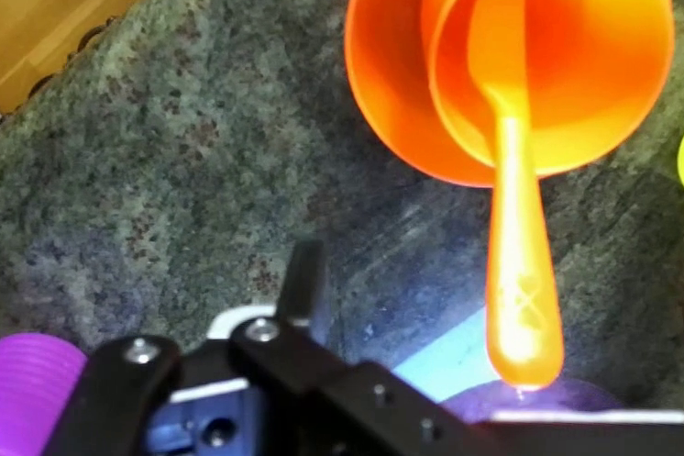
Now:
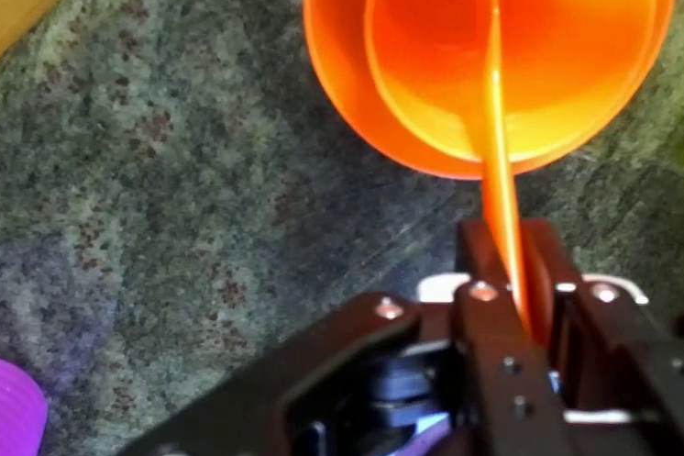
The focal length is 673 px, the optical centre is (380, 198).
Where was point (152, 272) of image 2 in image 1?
[195, 262]
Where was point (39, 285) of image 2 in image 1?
[94, 272]
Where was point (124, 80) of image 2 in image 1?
[177, 92]
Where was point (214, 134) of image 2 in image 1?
[254, 140]
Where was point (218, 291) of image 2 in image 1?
[253, 279]
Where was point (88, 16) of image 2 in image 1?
[147, 36]
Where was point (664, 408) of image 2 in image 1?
on the gripper
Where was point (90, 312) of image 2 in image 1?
[138, 296]
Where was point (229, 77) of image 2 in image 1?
[270, 91]
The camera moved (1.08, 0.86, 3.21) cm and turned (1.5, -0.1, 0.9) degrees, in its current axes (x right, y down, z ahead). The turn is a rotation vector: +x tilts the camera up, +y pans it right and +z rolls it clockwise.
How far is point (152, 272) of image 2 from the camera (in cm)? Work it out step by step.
In image 1: (195, 262)
Lens distortion: small
With the camera's turn undone = (195, 262) rotated by (-1.5, 0.1, -0.9) degrees = (197, 283)
Disparity in x = 197 - 152 = 45 px
Pixels from centre = 197 - 380 = -183 px
Depth = (focal length * move right - pixels from centre * move ahead) / disparity = (673 * 1.08 - (-183) * 3.21) / 45 = (726.84 - (-587.43)) / 45 = 1314.27 / 45 = 29.2 cm
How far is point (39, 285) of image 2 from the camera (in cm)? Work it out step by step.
In image 1: (94, 272)
Lens distortion: small
With the camera's turn undone = (94, 272) rotated by (-1.5, 0.1, -0.9) degrees = (96, 294)
Disparity in x = 96 - 39 = 57 px
Pixels from centre = 96 - 380 = -284 px
Depth = (focal length * move right - pixels from centre * move ahead) / disparity = (673 * 1.08 - (-284) * 3.21) / 57 = (726.84 - (-911.64)) / 57 = 1638.48 / 57 = 28.7 cm
